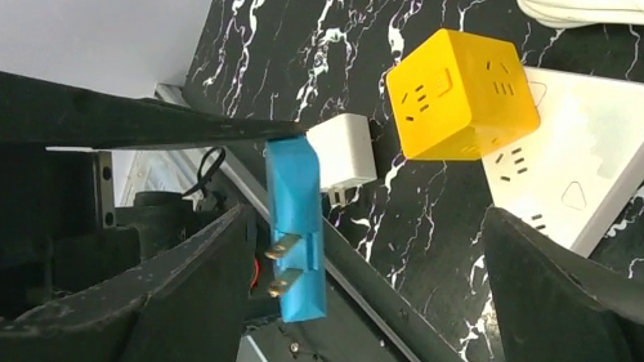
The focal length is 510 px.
> On the image's horizontal axis, does the white plug @ [340, 139] fall left or right of the yellow cube @ [461, 94]?
Left.
> Compared with 0.2 m, is the yellow cube @ [461, 94] narrower?
Yep.
> The yellow cube @ [461, 94] stays put while the white plug @ [340, 139] is moved to it. Is that move closer to the camera or farther from the camera?
Closer.
> Is a finger opening of 0.037 m wide enough for the blue plug @ [291, 164]?
Yep.
> In the picture, is the blue plug @ [291, 164] further left or further right than the yellow cube @ [461, 94]?
Left.
